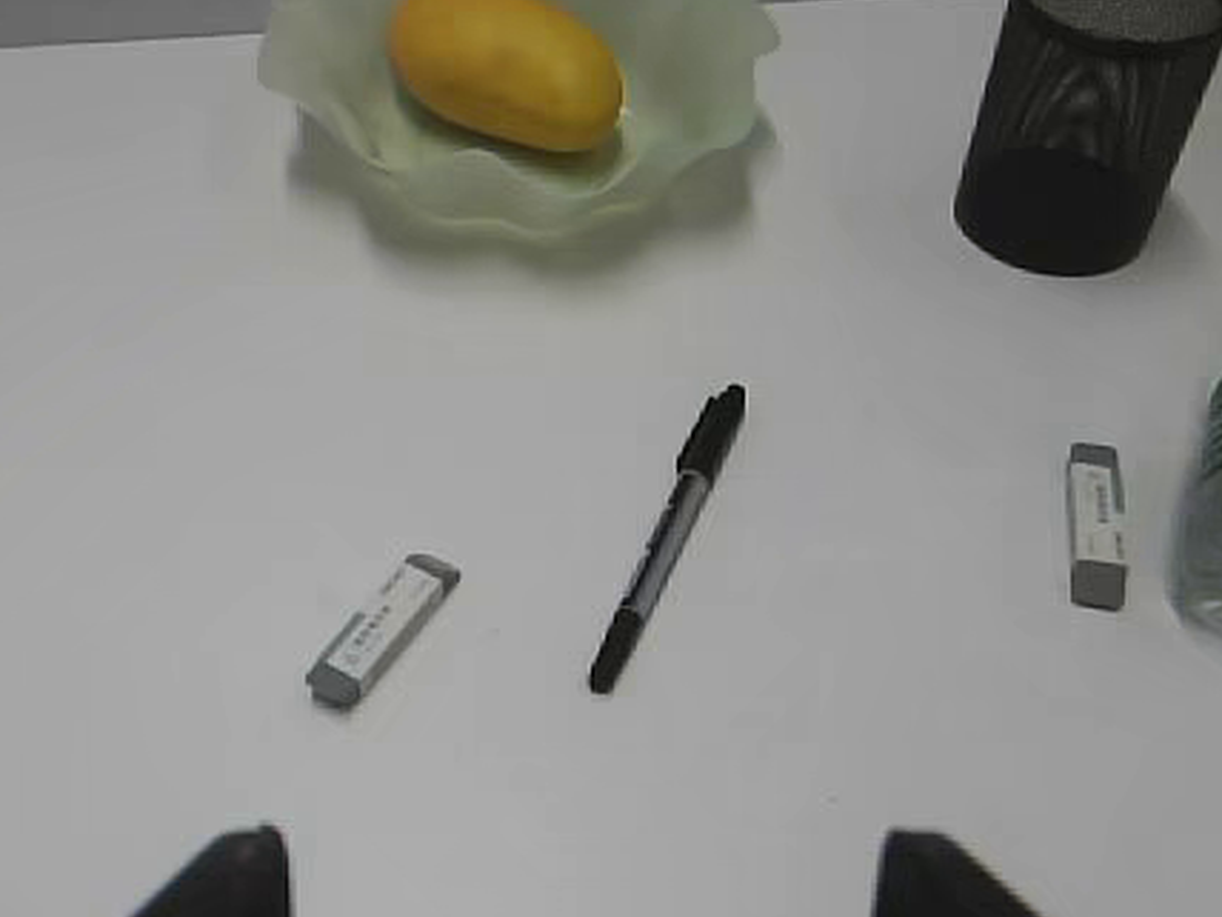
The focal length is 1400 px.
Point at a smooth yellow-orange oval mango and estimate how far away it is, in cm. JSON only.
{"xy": [498, 61], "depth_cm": 57.4}
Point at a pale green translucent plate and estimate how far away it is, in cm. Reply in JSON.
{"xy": [689, 32], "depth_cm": 61.6}
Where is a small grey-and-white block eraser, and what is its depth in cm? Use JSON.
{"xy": [1094, 475], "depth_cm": 47.0}
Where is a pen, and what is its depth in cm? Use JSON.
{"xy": [706, 447], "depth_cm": 48.0}
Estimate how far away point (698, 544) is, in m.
0.462
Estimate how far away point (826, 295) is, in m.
0.549
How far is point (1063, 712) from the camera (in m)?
0.419
